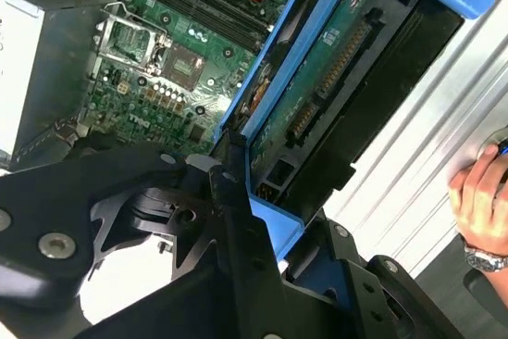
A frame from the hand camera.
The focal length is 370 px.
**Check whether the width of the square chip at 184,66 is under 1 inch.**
No

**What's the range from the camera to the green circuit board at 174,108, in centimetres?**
I'd estimate 44.0 centimetres.

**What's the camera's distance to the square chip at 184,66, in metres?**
Around 0.415 metres.

